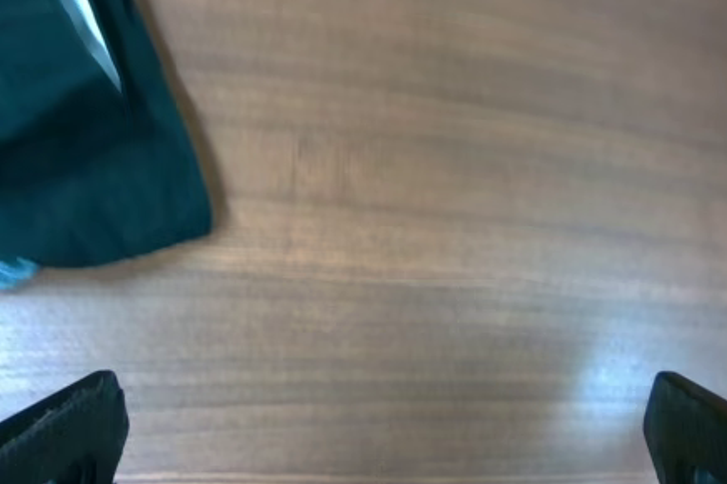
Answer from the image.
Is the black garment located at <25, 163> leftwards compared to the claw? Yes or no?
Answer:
yes
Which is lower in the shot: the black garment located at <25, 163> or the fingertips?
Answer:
the fingertips
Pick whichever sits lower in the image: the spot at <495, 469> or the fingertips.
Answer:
the spot at <495, 469>
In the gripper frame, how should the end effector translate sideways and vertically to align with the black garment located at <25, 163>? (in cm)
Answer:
19 centimeters to the left, 3 centimeters down
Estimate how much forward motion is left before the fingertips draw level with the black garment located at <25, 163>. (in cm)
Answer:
19 centimeters
